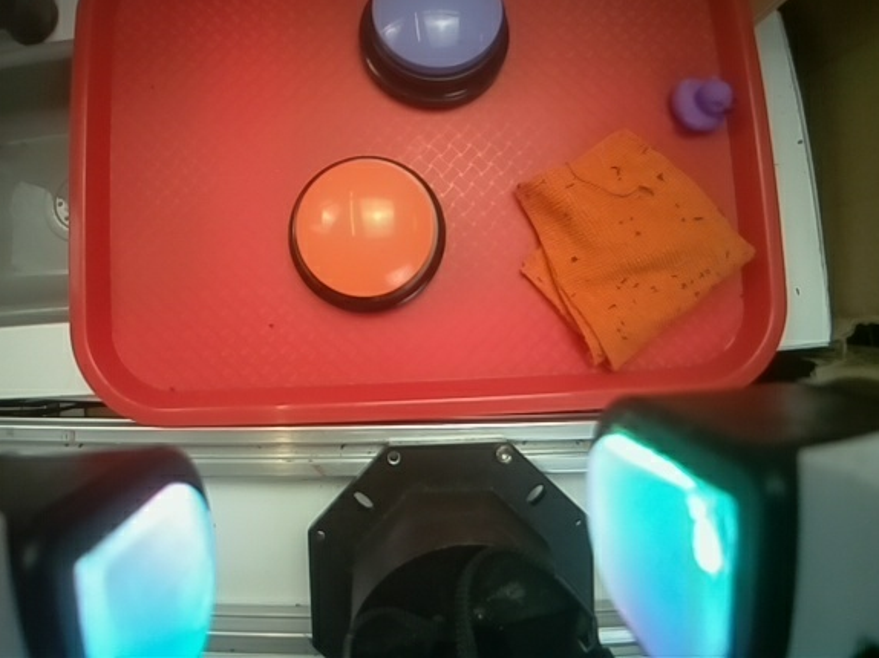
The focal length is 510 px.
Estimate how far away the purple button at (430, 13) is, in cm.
30.0
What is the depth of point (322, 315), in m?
0.311
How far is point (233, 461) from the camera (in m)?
0.305
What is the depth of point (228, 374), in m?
0.309
